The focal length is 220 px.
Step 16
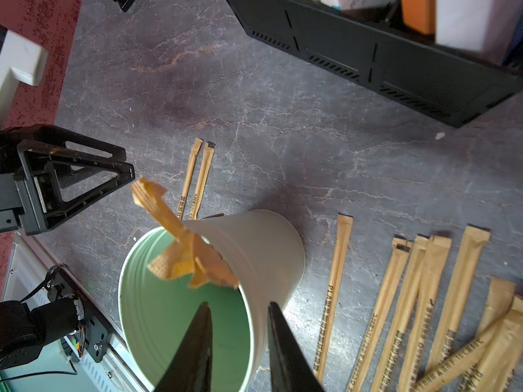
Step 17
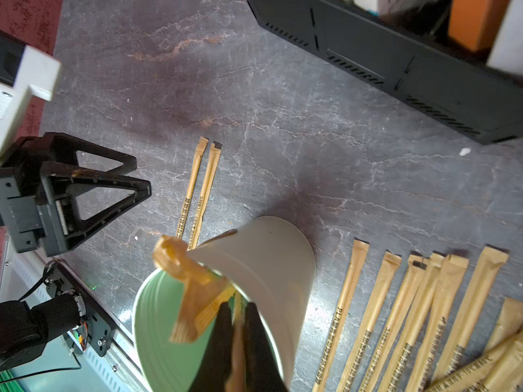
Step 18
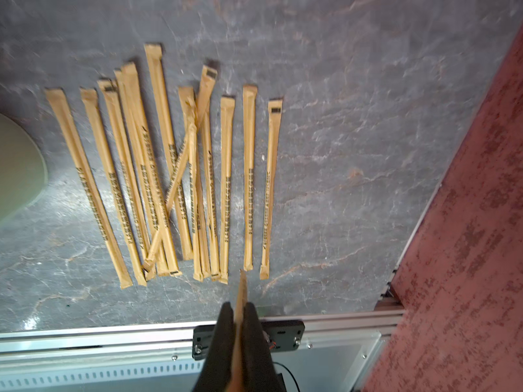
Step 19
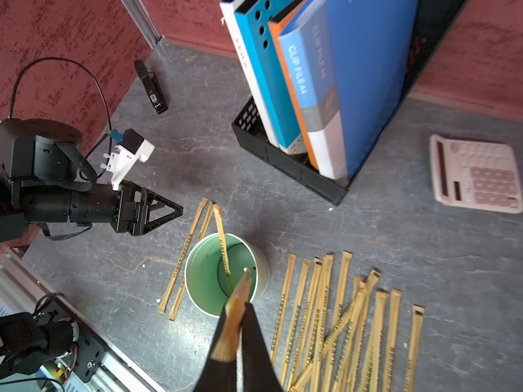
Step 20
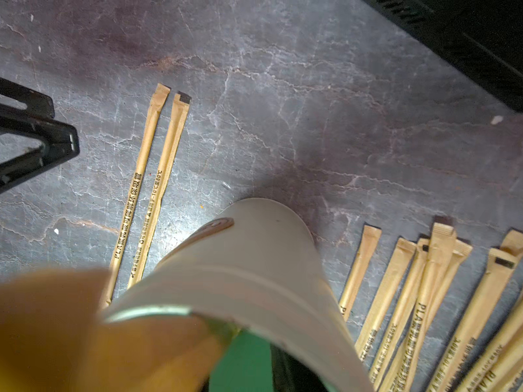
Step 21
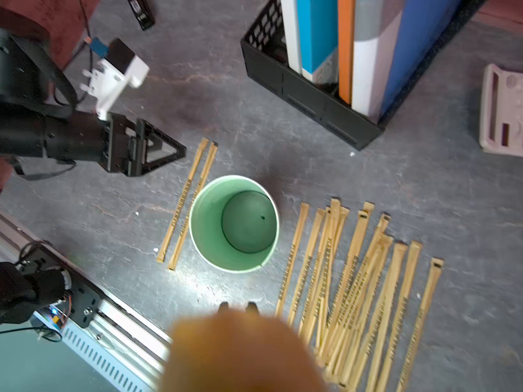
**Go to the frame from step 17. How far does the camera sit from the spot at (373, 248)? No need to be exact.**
24 centimetres

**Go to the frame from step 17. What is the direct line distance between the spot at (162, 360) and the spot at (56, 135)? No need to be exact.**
22 centimetres

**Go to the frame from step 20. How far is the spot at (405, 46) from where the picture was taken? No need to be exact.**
18 centimetres

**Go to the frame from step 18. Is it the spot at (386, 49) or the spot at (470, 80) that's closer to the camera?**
The spot at (386, 49)

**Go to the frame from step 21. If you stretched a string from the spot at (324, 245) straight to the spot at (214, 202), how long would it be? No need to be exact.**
20 centimetres

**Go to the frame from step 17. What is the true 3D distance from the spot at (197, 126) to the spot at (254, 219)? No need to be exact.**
15 centimetres

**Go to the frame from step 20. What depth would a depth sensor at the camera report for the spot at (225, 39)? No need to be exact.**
19 centimetres

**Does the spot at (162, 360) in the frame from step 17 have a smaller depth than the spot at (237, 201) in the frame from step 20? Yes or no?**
Yes

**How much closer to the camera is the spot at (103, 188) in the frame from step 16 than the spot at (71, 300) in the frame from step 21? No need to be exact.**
22 centimetres

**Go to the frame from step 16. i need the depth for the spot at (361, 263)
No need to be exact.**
24 centimetres

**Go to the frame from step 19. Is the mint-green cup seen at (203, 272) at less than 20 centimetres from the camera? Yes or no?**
No

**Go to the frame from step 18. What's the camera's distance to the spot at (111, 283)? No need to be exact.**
29 centimetres

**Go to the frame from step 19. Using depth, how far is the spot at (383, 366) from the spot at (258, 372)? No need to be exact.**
43 centimetres

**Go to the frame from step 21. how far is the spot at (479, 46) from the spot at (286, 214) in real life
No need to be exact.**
42 centimetres

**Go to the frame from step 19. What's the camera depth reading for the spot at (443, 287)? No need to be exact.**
40 centimetres

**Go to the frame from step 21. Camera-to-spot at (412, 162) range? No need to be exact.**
40 centimetres

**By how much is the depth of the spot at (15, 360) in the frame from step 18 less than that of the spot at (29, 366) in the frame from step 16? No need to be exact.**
16 centimetres

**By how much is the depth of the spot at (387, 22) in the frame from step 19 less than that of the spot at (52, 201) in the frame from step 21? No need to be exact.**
14 centimetres

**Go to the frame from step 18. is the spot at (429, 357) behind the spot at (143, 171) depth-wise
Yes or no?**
Yes

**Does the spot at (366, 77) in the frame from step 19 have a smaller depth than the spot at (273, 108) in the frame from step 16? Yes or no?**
No

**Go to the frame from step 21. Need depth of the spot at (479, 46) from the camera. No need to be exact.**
41 centimetres

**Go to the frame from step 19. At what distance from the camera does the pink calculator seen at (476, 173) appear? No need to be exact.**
42 centimetres

